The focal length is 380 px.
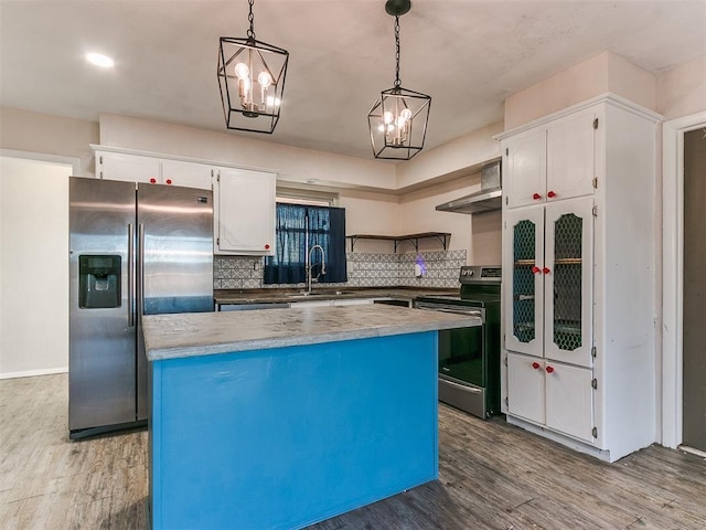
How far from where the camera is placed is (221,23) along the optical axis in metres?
2.22

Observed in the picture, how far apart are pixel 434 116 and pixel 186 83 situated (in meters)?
2.09

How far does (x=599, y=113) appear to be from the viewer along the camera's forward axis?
97.0 inches

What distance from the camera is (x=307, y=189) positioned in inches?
190

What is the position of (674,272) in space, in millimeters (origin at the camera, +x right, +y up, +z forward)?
(2222, -50, 2648)

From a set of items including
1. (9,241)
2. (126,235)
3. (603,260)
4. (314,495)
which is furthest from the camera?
(9,241)

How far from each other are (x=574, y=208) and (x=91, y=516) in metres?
3.32

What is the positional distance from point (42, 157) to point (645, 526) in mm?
5056

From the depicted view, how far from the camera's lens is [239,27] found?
88.7 inches

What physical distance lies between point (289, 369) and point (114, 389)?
6.56ft

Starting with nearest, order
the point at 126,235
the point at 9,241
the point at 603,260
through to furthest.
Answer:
1. the point at 603,260
2. the point at 126,235
3. the point at 9,241

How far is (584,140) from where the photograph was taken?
2.54 m

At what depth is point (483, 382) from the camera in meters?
3.19

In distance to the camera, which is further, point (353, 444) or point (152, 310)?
point (152, 310)

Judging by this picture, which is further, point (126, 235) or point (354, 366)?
point (126, 235)

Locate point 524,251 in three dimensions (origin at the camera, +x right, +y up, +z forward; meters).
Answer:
(1.33, 0.11, 2.96)

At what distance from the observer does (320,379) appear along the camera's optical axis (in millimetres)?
1805

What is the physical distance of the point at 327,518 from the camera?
6.06ft

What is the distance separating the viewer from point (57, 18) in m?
2.20

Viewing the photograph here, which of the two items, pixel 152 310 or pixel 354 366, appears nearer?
pixel 354 366

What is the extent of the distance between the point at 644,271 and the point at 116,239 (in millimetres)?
3858

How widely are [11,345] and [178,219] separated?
3.09 m

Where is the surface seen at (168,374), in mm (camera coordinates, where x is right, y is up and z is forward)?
(-713, -423, 1479)
